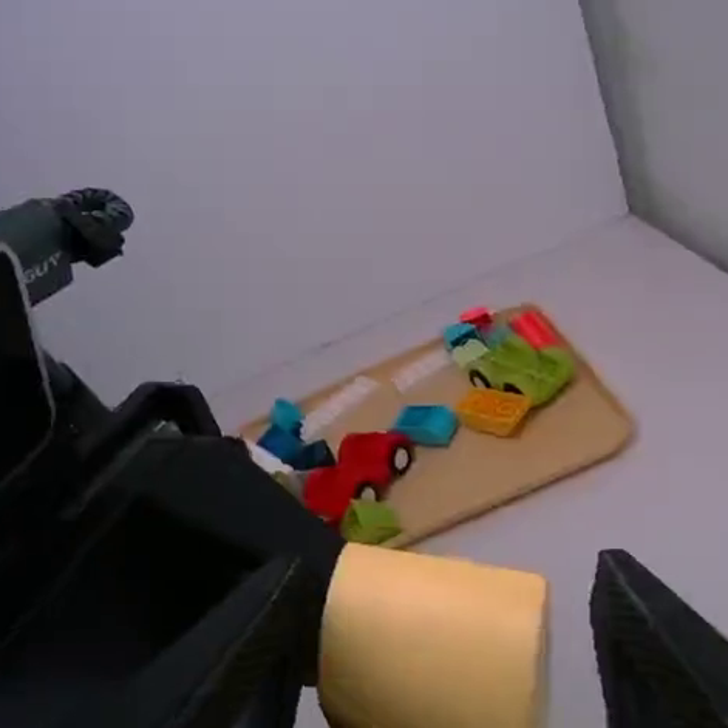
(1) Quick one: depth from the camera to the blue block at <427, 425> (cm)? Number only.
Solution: 52.9
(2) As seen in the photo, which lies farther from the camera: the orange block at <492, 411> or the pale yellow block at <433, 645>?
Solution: orange block
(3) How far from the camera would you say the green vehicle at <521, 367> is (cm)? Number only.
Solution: 54.4
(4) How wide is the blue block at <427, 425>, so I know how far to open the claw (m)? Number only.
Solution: 0.036
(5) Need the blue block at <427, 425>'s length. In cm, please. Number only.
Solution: 5.9
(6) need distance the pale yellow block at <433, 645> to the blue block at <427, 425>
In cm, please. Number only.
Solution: 44.9
